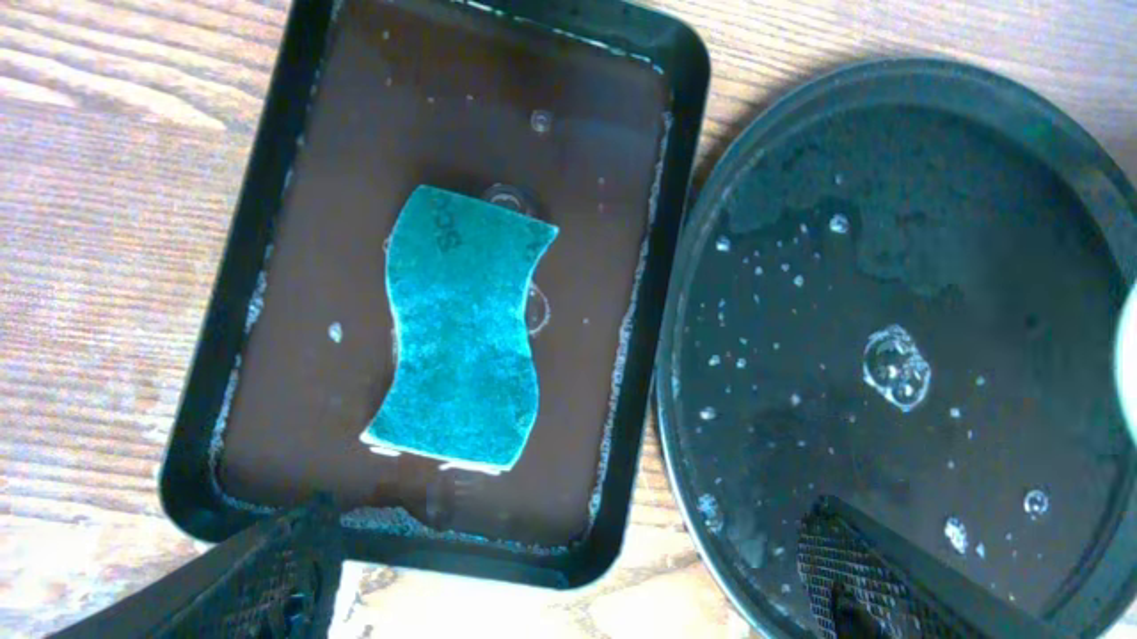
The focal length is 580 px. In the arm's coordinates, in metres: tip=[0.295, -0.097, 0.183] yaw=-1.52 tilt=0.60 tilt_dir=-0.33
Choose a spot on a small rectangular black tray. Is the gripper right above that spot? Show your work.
Small rectangular black tray: pixel (445, 47)
Spot straight below the gripper: (478, 431)
Error right in the image ≈ -0.020 m
Error up in the image ≈ 0.185 m
Image right, in the arm's axes = (cos(yaw), sin(yaw)) = (cos(-1.52), sin(-1.52)) = (0.051, -0.999)
Image up, in the arm's axes = (-sin(yaw), cos(yaw)) = (0.999, 0.051)
Move = error right · image right + error up · image up = -0.020 · (0.051, -0.999) + 0.185 · (0.999, 0.051) = (0.184, 0.029) m
New position = tip + move = (0.295, -0.097) + (0.184, 0.029) = (0.479, -0.068) m
Distance to move = √(0.184² + 0.029²) = 0.186 m
Lined up (within 0.02 m)? 0.186 ≥ 0.02, so no
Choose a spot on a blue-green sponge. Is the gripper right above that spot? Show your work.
Blue-green sponge: pixel (468, 247)
Spot straight below the gripper: (478, 431)
Error right in the image ≈ -0.007 m
Error up in the image ≈ 0.080 m
Image right, in the arm's axes = (cos(yaw), sin(yaw)) = (cos(-1.52), sin(-1.52)) = (0.051, -0.999)
Image up, in the arm's axes = (-sin(yaw), cos(yaw)) = (0.999, 0.051)
Move = error right · image right + error up · image up = -0.007 · (0.051, -0.999) + 0.080 · (0.999, 0.051) = (0.080, 0.011) m
New position = tip + move = (0.295, -0.097) + (0.080, 0.011) = (0.375, -0.086) m
Distance to move = √(0.080² + 0.011²) = 0.081 m
Lined up (within 0.02 m)? 0.081 ≥ 0.02, so no
